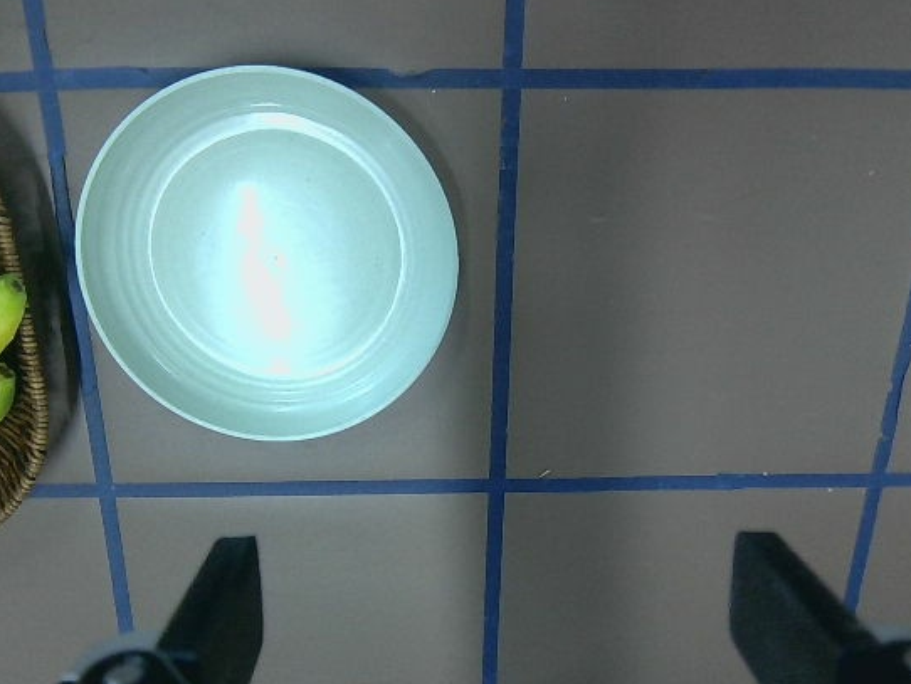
Is the breadth of the pale mint plate smaller than 10 inches? yes
What's the z-distance of the pale mint plate from the camera, in inches? Tell me briefly. 16.7 inches, roughly.
